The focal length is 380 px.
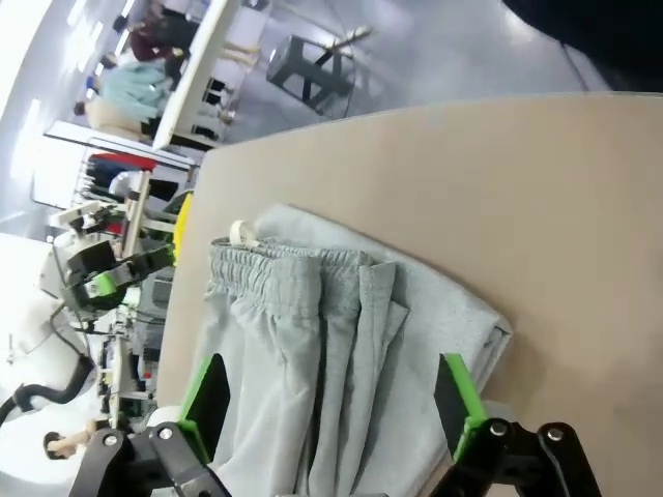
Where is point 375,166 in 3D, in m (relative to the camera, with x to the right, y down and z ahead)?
(0.034, -0.071, 0.281)

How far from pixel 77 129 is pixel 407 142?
16.343 feet

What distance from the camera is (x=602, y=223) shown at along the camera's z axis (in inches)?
5.46

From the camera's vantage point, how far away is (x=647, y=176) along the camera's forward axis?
0.394 feet

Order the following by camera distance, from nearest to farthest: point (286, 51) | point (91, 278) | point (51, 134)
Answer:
1. point (91, 278)
2. point (286, 51)
3. point (51, 134)

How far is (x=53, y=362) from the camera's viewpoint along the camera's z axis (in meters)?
0.428

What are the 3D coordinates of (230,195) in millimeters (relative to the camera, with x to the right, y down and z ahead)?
(-155, -98, 555)

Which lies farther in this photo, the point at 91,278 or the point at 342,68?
the point at 342,68

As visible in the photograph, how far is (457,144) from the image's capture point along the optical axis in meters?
0.218

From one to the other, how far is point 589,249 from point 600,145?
0.051 meters

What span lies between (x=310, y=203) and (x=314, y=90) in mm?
2066

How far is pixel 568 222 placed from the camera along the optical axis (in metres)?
0.153

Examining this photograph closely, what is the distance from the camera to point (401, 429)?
21.3 centimetres

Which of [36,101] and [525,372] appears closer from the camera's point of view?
[525,372]

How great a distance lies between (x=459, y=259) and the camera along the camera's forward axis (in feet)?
0.670

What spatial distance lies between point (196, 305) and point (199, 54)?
1.458 meters

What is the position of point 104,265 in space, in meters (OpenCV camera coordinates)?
(-0.291, 0.008, 0.420)

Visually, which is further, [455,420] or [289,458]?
[289,458]

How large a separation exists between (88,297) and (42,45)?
4683mm

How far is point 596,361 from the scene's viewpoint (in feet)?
0.428

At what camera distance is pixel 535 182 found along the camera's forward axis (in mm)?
171

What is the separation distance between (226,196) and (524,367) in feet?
1.673

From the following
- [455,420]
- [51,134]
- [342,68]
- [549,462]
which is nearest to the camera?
[549,462]
